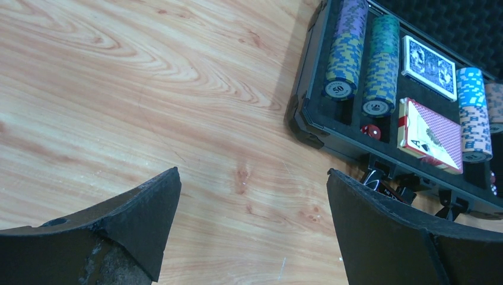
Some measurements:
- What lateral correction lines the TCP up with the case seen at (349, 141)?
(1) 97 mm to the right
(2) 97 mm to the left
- 1
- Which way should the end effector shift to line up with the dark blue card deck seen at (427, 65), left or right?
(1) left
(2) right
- 2
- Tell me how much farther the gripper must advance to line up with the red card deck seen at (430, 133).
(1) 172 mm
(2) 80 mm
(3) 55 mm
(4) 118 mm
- 4
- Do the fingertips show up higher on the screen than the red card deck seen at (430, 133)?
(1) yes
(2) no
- 2
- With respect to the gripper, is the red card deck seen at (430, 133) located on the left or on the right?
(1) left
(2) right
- 2
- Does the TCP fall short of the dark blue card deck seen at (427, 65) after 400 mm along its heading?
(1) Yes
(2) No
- 2
